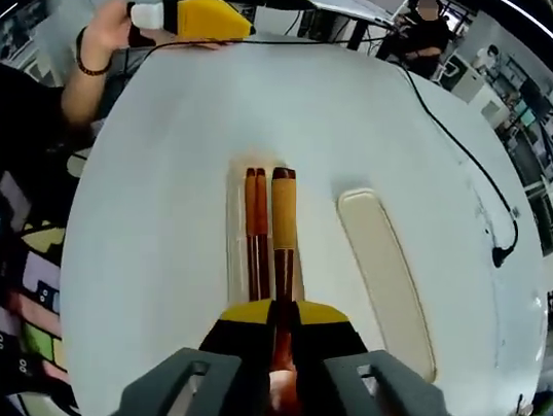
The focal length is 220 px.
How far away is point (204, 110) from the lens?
23.3 centimetres

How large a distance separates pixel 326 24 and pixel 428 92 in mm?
2030

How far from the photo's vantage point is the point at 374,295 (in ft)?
0.56

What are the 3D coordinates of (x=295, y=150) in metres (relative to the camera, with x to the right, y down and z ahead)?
(0.020, -0.061, 0.227)

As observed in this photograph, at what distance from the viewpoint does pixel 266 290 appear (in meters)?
0.16

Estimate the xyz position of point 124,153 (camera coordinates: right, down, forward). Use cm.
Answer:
(-16.7, -5.8, 19.1)

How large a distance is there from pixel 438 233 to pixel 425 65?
80.62 inches

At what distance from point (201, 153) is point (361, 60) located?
0.44 m

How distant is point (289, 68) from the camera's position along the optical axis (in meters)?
0.31

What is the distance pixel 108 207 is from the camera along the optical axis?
0.16 meters

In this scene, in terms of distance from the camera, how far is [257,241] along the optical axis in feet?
0.56

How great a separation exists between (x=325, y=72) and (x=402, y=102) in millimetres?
164

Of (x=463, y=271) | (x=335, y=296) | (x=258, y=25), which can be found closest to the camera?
(x=335, y=296)

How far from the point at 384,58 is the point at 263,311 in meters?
2.21

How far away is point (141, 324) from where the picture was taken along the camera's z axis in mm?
130

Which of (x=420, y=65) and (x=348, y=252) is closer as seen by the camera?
(x=348, y=252)

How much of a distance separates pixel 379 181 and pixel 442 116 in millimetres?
349

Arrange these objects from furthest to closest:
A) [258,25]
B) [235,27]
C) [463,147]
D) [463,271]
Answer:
[258,25], [463,147], [463,271], [235,27]

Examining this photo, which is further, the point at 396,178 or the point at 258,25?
the point at 258,25

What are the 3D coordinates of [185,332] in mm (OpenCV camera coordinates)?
(-70, 95, 136)

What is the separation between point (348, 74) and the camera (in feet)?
1.10

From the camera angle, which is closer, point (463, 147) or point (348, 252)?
point (348, 252)

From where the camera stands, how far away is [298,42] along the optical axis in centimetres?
36.5
